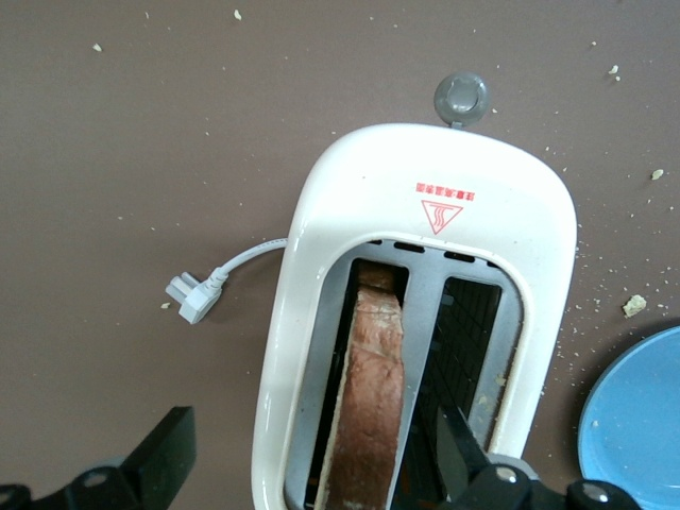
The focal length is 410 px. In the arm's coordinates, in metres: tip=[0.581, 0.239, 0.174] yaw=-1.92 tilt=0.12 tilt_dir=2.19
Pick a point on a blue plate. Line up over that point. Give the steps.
Blue plate: at (629, 430)
Going straight down, the gripper lands at: (324, 384)
Gap right in the picture ≈ 0.238 m
Gap up in the picture ≈ -0.120 m
Picture right, in the arm's axes = (cos(yaw), sin(yaw)) = (cos(-1.92), sin(-1.92)) = (-0.342, -0.940)
Picture up, in the arm's axes = (-sin(yaw), cos(yaw)) = (0.940, -0.342)
Move = gap right * picture right + gap up * picture up = 0.238 * (-0.342, -0.940) + (-0.120) * (0.940, -0.342) = (-0.194, -0.183) m
Target = tip + move = (0.581, 0.239) + (-0.194, -0.183) = (0.387, 0.056) m
Length of the move = sqrt((-0.194)^2 + (-0.183)^2) = 0.267 m
Lined up before moving (within 0.02 m)? 0.267 >= 0.02, so no
